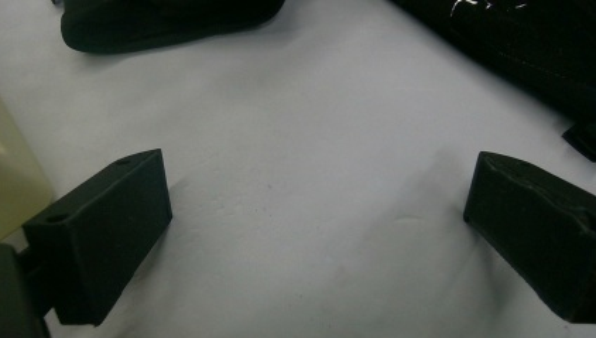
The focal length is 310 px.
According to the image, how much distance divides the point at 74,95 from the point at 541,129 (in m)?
0.174

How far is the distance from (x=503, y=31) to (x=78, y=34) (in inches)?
6.27

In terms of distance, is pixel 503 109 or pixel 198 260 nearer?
pixel 198 260

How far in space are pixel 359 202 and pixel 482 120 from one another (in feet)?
0.192

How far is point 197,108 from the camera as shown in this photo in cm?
11.2

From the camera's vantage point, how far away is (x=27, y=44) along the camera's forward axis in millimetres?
123

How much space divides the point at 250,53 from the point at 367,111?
0.053 metres

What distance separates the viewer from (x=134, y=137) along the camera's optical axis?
0.107m

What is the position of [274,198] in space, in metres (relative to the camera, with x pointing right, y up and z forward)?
(-0.007, -0.010, 0.099)

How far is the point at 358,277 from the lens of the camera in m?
0.089

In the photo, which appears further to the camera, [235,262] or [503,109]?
[503,109]

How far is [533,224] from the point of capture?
0.065m

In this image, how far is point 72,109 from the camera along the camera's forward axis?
11.1cm

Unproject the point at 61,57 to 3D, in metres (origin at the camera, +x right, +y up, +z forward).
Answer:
(-0.094, 0.044, 0.121)

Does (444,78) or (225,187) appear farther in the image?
(444,78)

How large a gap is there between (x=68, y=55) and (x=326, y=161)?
0.364 feet

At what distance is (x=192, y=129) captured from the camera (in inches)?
4.28

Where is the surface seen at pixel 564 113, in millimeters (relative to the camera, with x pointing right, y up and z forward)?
(101, 21, 116)

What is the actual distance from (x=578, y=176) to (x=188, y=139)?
0.445ft

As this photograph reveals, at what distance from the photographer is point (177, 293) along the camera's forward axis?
87 millimetres

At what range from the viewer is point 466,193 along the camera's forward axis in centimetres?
10.1
